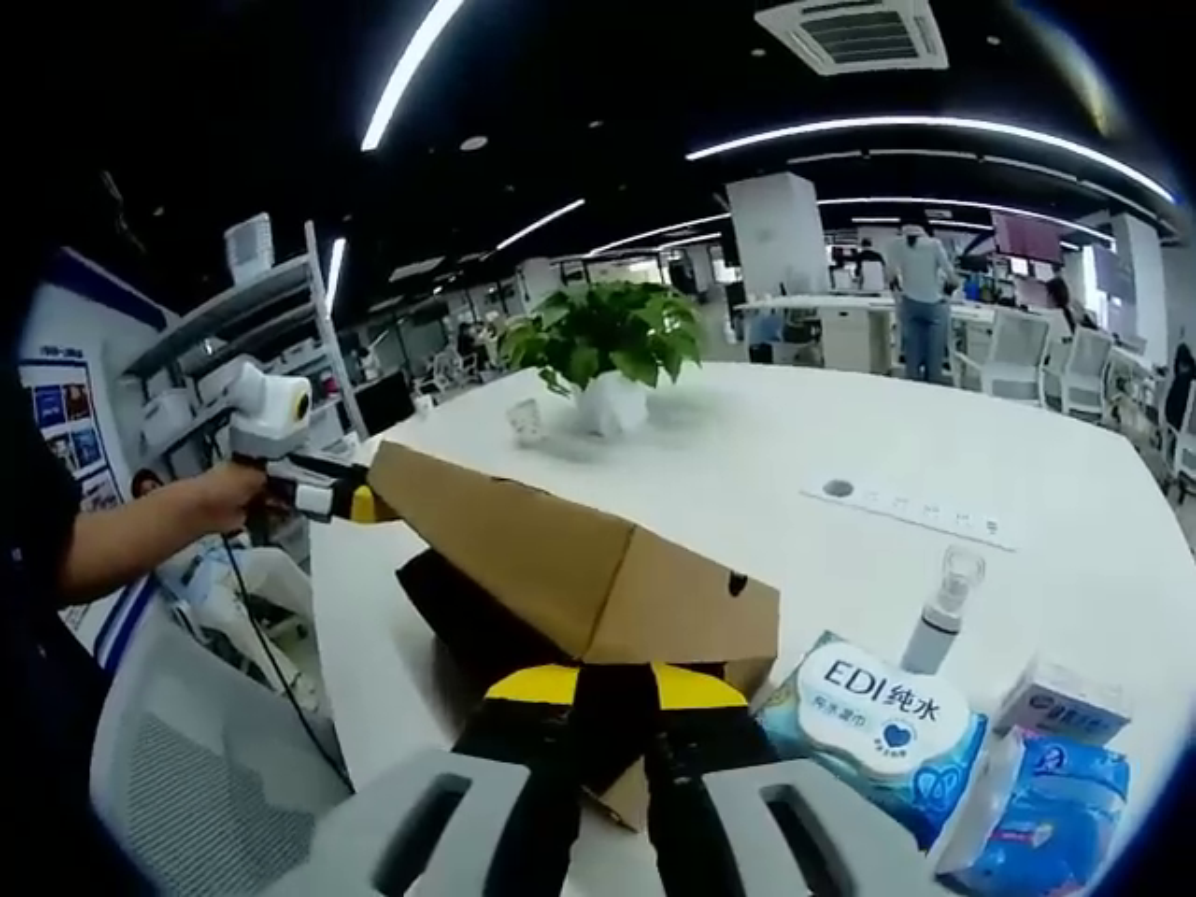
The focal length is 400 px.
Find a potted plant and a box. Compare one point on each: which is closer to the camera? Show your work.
Potted plant: at (604, 341), depth: about 65.3 cm
Box: at (608, 589), depth: about 9.3 cm
Compare the depths: 9.3 < 65.3
Closer: box
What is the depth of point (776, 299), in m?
3.294
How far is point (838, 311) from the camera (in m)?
2.513
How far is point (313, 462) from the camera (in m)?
0.280
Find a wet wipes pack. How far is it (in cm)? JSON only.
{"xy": [894, 729], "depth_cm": 13.0}
